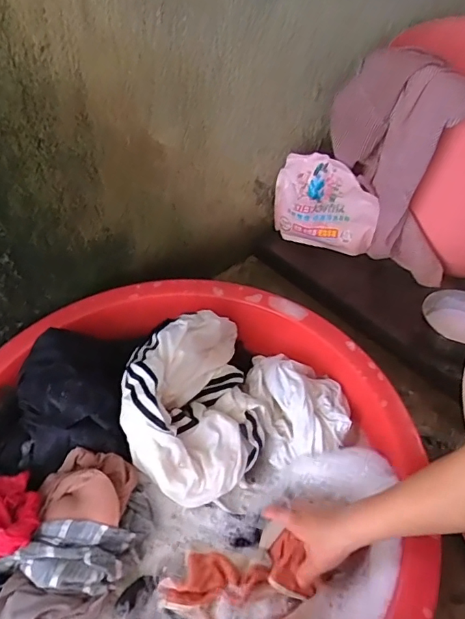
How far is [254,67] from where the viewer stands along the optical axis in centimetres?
86.6

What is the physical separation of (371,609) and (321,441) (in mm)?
214

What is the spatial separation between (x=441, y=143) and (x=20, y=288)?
72.1 cm

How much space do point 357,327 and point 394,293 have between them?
0.344 ft

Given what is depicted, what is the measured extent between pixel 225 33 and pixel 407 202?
1.455 feet

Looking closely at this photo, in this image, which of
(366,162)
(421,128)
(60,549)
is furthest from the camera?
(366,162)

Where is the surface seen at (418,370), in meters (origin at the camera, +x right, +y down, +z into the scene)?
(0.350, 0.115, 0.907)

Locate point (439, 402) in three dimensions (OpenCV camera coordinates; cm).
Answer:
(38.0, 17.2, 88.6)

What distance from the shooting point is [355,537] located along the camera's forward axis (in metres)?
0.530

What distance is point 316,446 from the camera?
27.69 inches

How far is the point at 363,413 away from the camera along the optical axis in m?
0.740

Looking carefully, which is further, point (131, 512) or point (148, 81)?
point (148, 81)

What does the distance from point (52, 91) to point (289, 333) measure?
0.502m

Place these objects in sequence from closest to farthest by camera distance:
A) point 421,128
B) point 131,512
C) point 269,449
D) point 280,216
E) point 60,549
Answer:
point 60,549
point 131,512
point 269,449
point 421,128
point 280,216

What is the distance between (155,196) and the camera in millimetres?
860

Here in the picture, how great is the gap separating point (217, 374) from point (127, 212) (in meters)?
0.325

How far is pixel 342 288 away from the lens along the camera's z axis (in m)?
1.036

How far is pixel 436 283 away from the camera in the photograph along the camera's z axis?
101.4 centimetres

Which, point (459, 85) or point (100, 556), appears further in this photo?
point (459, 85)

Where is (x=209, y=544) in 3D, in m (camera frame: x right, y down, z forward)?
(-0.031, 0.322, 0.661)

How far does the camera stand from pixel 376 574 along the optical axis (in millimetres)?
596

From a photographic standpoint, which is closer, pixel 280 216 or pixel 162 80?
pixel 162 80

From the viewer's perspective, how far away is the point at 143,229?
0.882 m
